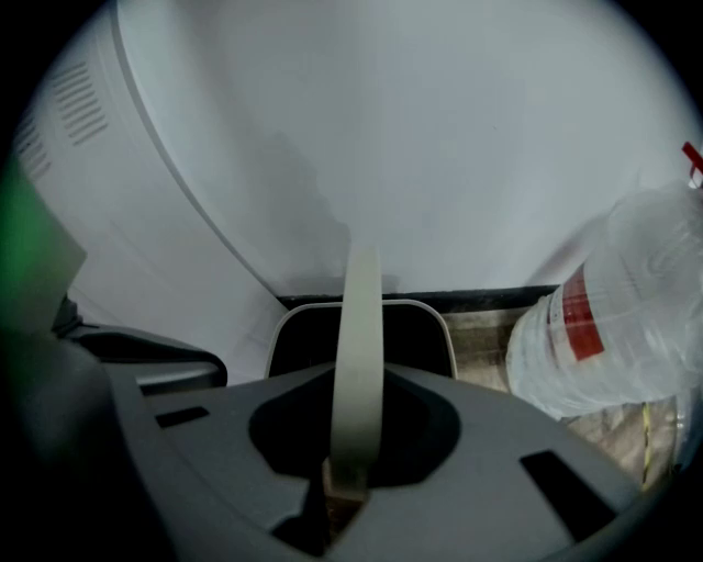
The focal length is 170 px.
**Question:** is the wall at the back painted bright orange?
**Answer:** no, it's a pale whitish grey

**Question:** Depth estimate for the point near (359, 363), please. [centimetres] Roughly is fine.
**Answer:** about 7 centimetres

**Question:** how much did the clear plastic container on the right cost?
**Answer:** can't tell from the photo

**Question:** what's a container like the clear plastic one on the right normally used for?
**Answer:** holding or storing things

